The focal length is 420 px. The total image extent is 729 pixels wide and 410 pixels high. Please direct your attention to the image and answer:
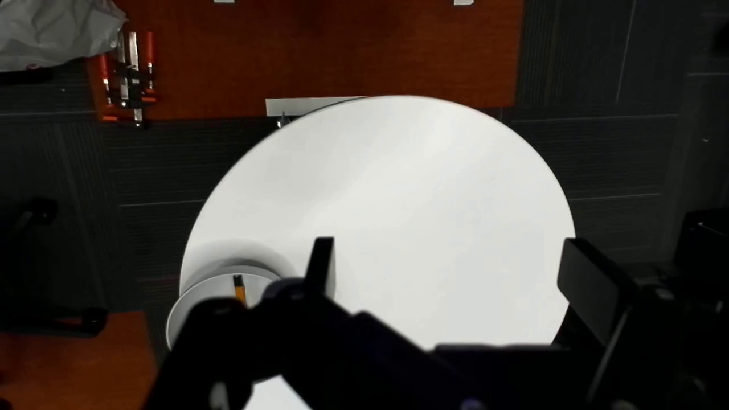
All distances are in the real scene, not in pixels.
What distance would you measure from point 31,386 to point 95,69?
1.063 metres

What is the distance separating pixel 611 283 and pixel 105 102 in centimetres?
130.9

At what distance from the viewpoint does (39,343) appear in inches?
52.36

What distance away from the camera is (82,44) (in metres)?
0.999

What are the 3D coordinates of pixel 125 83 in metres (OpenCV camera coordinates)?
(-0.645, -0.329, 1.115)

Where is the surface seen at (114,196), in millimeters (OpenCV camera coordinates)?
(-740, -29, 1222)

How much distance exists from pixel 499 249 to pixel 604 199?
1.098 metres

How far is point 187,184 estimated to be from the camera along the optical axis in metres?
1.247

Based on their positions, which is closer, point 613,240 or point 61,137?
point 61,137

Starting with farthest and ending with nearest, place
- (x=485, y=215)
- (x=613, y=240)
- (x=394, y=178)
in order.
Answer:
(x=613, y=240) → (x=485, y=215) → (x=394, y=178)

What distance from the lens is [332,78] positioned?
121.4 centimetres

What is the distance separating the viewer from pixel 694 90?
142.9 cm

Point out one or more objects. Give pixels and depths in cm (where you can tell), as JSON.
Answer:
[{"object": "pen", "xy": [239, 288], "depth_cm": 55.6}, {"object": "bowl", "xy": [208, 290]}]

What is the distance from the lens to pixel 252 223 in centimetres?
55.8

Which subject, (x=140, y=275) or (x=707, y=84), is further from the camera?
(x=707, y=84)

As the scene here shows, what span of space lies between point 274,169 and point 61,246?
1072 millimetres

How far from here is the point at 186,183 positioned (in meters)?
1.245

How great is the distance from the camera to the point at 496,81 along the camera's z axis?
1.297 meters
